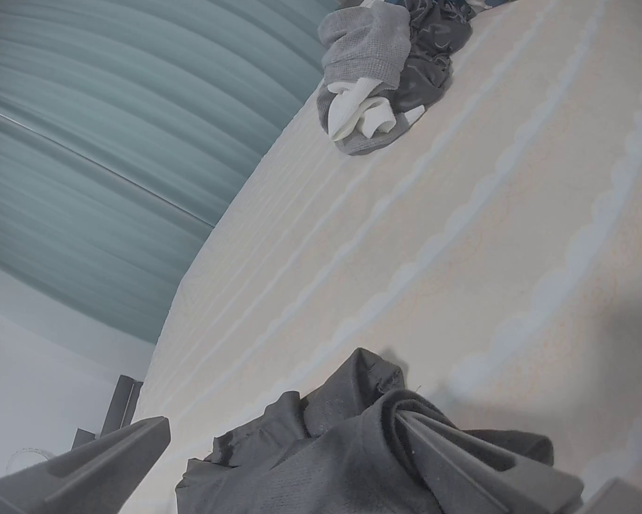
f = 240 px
**Question:** How far away from the viewer does the spot at (248, 212) sit? Measure in centimeters.
**Answer:** 70.8 centimetres

**Question:** Say the depth of the spot at (349, 150). Measure in centimeters.
**Answer:** 31.9 centimetres

**Question:** What is the distance between the camera and the spot at (139, 470)? Measure in centimeters.
**Answer:** 4.4 centimetres

**Question:** Estimate how far from the lens the spot at (73, 325) is. Measure in centimeters.
**Answer:** 152.8 centimetres

**Question:** how far is the spot at (139, 470) from the spot at (326, 377) in real life
Measure in centimeters.
**Answer:** 14.1 centimetres

**Question:** From where the camera stands, is the spot at (359, 239) or the spot at (328, 347) closer?
**Answer:** the spot at (328, 347)

**Question:** Any idea how far the spot at (248, 212) is from the spot at (328, 347)? Measure in centimeters.
**Answer:** 60.3 centimetres

**Question:** distance from camera to the spot at (326, 377)? Measure in centimeters.
**Answer:** 16.8 centimetres

